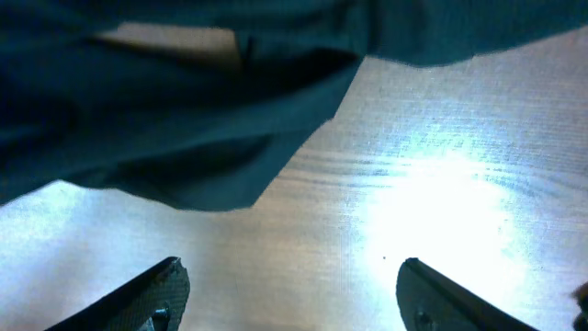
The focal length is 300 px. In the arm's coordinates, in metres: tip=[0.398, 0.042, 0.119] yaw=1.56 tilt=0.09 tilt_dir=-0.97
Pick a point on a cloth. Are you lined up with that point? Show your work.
Cloth: pixel (168, 129)
Spot straight below the gripper: (305, 132)
Gap right in the image ≈ -0.093 m
Gap up in the image ≈ 0.002 m
Image right, in the arm's axes = (cos(yaw), sin(yaw)) = (cos(1.56), sin(1.56)) = (0.011, 1.000)
Image up, in the arm's axes = (-sin(yaw), cos(yaw)) = (-1.000, 0.011)
Move = gap right × image right + gap up × image up = -0.093 × (0.011, 1.000) + 0.002 × (-1.000, 0.011) = (-0.003, -0.093) m
Goal = tip + move = (0.398, 0.042) + (-0.003, -0.093) = (0.395, -0.051) m
Length of the move = √((-0.003)² + (-0.093)²) = 0.093 m
Lined up (within 0.02 m)? 0.093 ≥ 0.02, so no
